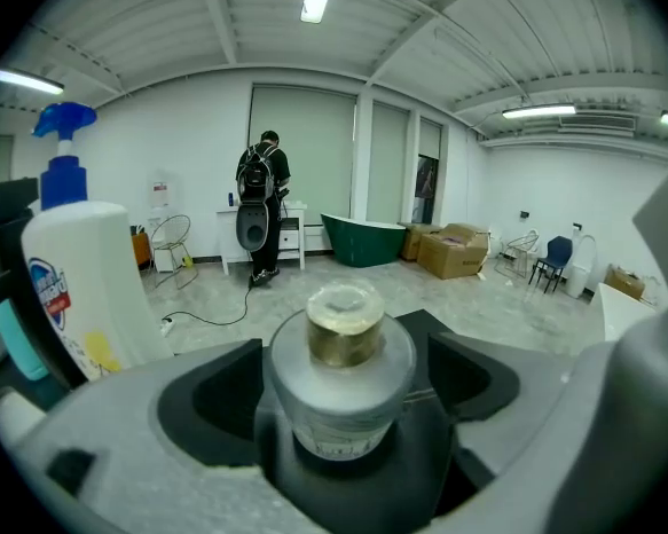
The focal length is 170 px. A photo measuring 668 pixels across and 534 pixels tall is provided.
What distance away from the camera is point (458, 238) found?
6.423 ft

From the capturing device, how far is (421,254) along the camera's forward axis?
2.35 m

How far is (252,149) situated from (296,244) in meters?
1.12

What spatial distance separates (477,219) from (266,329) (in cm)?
463.4

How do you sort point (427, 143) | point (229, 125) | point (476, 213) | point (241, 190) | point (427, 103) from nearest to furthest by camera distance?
point (241, 190) < point (229, 125) < point (427, 103) < point (427, 143) < point (476, 213)

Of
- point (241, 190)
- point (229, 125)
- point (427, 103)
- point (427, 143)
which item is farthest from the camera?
point (427, 143)

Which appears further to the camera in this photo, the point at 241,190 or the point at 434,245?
the point at 434,245

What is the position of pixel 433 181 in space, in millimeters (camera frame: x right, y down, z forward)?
(2025, -1731, 2960)

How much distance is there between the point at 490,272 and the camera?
2159 millimetres

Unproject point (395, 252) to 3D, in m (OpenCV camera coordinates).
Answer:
(0.908, -0.206, 2.436)

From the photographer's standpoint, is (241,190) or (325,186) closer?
(241,190)

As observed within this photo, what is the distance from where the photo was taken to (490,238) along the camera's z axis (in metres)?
2.60

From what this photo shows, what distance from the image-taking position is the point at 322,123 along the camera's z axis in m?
2.08

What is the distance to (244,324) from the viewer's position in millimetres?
1194

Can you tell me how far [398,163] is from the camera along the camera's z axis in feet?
8.43

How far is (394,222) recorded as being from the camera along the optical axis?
9.833 ft

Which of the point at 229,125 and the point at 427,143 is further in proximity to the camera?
the point at 427,143

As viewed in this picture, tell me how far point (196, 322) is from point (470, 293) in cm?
263.4

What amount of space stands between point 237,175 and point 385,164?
7.447 ft

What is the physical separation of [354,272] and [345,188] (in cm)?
137.2

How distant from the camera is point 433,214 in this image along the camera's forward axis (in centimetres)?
317.8

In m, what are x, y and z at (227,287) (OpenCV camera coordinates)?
(-1.112, 0.220, 1.667)

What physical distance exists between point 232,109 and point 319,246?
2.34 m
